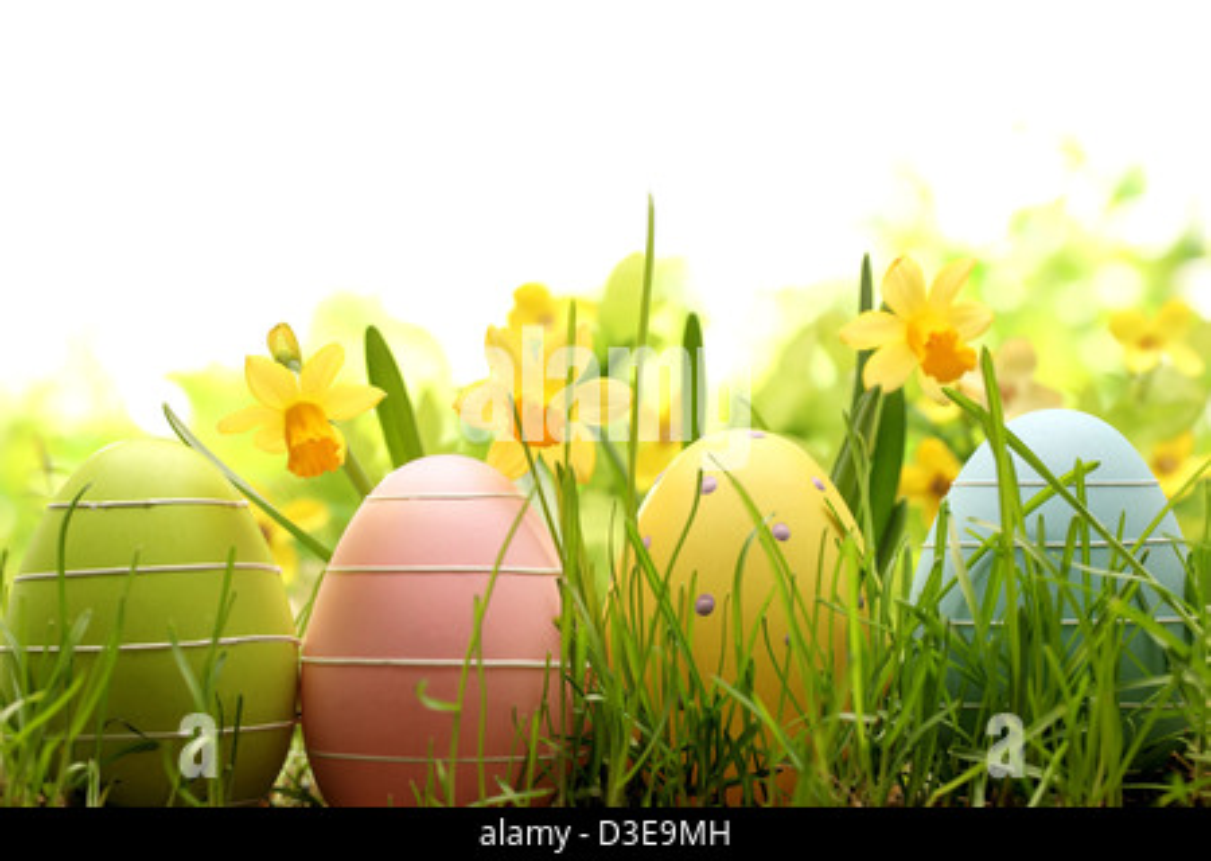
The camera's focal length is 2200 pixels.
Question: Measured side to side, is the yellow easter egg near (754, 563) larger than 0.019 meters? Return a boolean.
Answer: true

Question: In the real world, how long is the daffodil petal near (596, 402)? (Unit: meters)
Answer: 0.014 meters

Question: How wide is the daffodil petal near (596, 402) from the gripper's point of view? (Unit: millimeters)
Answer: 8 millimeters

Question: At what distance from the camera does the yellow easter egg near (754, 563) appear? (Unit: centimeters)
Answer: 38.0 centimeters

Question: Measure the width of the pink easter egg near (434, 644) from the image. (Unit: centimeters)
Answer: 4.3 centimeters

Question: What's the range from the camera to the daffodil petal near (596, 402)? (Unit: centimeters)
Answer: 40.0 centimeters

